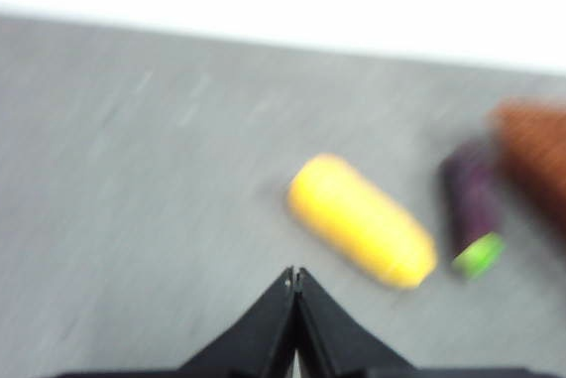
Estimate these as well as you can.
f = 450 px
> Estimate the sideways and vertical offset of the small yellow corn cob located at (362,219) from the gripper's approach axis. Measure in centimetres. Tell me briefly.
You'd move 5.1 centimetres right and 6.8 centimetres down.
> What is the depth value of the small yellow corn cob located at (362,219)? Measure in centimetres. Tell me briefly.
Around 34.2 centimetres.
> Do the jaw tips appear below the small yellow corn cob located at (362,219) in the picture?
Yes.
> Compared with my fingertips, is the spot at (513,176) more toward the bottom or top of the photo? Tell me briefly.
The spot at (513,176) is nearer the top of the photo than the fingertips.
